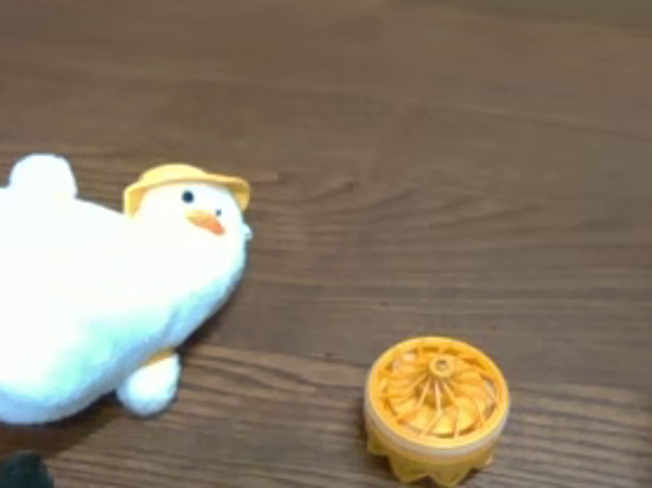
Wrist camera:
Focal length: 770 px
Does the small yellow round toy have to move left or right to be centred horizontally in the picture? Answer: Left
Check this for me: is the small yellow round toy narrower than 2 cm? Answer: No
Is the white plush duck positioned on the right or on the left of the small yellow round toy, as seen in the image? Answer: Left
